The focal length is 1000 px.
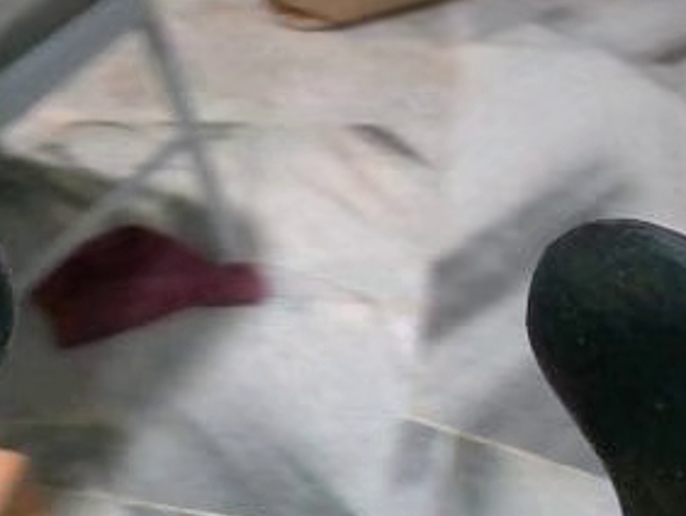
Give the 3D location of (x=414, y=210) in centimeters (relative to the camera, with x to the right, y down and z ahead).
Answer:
(8.0, -5.6, 115.6)

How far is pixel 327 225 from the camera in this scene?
1143 mm

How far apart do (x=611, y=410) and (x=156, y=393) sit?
918mm

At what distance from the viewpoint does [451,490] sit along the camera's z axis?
0.910 metres

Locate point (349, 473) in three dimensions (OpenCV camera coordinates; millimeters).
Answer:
(3, 196, 922)

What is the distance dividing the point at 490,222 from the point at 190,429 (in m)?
0.417

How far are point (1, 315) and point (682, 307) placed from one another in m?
0.062

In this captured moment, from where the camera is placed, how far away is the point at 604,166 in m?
1.202

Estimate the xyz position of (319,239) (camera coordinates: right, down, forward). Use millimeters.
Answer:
(-28, -22, 1128)

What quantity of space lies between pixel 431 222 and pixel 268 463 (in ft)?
1.176

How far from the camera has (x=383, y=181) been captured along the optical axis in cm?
119.1

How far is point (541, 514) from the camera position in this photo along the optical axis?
89.7cm

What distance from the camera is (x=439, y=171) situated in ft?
3.944

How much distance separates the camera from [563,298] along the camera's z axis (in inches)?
3.96

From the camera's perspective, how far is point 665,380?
86 mm

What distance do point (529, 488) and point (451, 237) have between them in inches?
12.39

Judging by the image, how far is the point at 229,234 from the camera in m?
1.062

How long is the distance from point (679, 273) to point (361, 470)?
0.857 metres
